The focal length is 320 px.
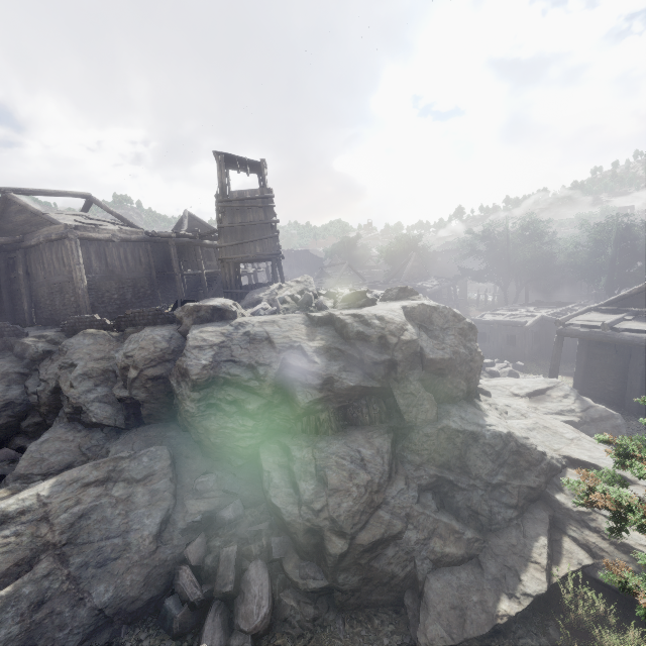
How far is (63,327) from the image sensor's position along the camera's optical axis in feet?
53.8

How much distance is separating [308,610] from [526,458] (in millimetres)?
7175

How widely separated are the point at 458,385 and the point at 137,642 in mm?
10934

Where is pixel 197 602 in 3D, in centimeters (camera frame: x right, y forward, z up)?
(-287, 737, -637)

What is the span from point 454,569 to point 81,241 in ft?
75.7

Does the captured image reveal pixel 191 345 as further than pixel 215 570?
Yes

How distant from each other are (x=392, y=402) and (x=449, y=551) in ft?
13.4

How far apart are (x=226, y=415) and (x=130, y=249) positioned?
17125 millimetres

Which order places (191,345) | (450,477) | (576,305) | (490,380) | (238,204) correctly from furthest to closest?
(576,305), (238,204), (490,380), (191,345), (450,477)

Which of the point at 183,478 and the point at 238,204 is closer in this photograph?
the point at 183,478

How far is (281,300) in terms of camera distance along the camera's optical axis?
45.6 feet

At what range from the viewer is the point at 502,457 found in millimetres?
9484

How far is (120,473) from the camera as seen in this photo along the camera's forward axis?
899 centimetres

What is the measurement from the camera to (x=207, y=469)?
33.5ft

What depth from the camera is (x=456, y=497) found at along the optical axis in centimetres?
909

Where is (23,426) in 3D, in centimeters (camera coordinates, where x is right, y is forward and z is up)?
(-1270, 1371, -439)

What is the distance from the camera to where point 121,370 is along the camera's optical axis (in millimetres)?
11641

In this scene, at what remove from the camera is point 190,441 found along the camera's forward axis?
36.0 ft

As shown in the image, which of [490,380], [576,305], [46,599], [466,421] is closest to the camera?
[46,599]

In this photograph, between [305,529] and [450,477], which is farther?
[450,477]

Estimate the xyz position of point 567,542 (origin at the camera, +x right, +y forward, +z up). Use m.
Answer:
(6.27, 8.27, -5.62)

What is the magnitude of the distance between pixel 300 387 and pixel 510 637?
734cm

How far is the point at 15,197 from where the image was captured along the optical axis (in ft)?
62.9
